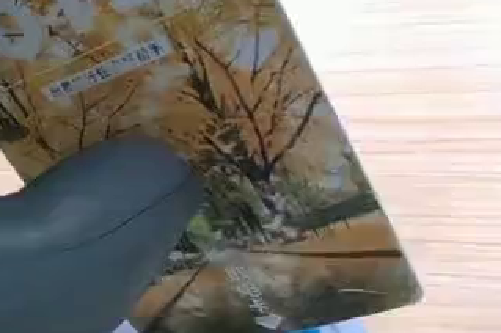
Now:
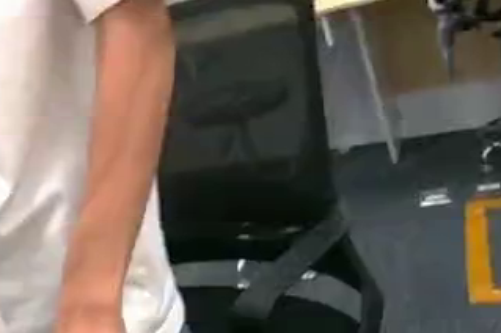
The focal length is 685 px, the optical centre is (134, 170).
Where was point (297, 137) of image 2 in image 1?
out of view
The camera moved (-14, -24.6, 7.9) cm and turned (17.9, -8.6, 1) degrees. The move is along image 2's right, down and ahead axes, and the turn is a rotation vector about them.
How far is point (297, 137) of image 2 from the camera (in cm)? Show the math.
Same point in image 1: out of view, so can't triangulate
Estimated depth ~ 96.6 cm
